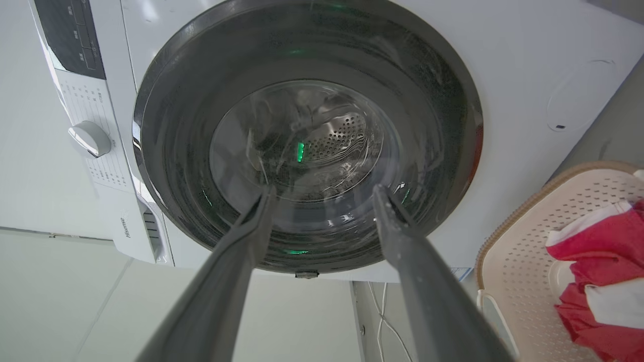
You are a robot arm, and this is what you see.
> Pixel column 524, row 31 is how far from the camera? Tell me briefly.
Around 12.6 inches.
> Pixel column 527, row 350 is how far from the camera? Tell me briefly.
Around 15.3 inches.
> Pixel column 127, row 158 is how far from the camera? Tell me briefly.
Around 15.6 inches.
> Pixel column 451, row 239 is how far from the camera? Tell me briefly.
Around 21.2 inches.
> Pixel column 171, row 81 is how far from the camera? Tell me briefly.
Around 11.1 inches.
